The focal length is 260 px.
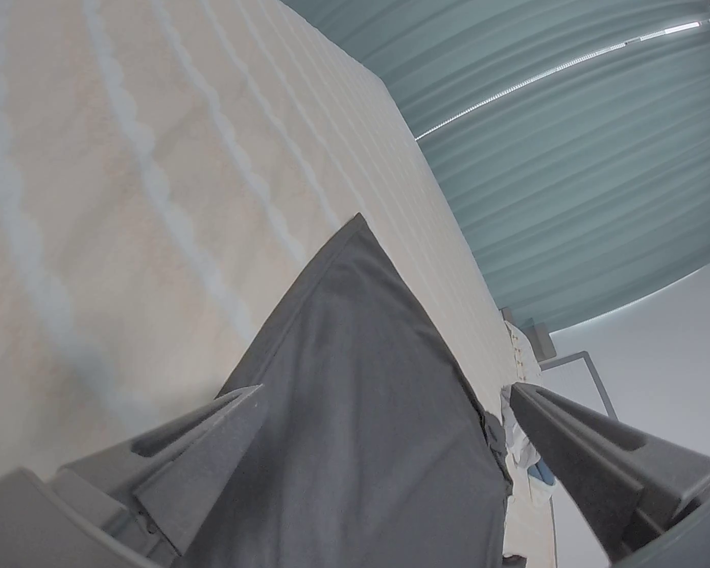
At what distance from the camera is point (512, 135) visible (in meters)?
1.17

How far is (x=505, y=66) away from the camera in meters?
0.99

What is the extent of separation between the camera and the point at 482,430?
421 millimetres

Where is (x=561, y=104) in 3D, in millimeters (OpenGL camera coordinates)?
(1104, 966, -977)

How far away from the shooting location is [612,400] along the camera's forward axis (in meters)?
1.06

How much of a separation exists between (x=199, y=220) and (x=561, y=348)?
2.17 meters

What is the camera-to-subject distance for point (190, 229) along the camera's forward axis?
0.461 feet

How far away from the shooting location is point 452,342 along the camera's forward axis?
1.490ft

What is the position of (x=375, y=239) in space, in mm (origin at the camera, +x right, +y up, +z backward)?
(25, 55, -322)

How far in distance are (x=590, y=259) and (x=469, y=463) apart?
69.25 inches

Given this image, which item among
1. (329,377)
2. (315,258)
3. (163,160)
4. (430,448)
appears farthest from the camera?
(430,448)

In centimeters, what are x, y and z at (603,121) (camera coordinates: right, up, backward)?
(136.1, 88.4, -91.5)

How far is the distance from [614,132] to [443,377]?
1.73 m

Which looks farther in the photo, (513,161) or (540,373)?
(540,373)

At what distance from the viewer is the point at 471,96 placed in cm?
114.3

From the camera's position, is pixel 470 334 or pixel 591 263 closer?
pixel 470 334

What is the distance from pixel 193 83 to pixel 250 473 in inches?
10.45

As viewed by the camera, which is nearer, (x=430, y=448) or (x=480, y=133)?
(x=430, y=448)

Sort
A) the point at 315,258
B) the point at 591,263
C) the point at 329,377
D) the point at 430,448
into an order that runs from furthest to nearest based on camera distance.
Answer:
the point at 591,263 > the point at 430,448 > the point at 315,258 > the point at 329,377

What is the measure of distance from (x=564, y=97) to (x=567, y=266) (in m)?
1.07

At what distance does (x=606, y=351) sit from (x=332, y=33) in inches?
107.28

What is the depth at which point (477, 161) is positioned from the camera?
130.9 cm

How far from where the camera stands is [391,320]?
0.29 m
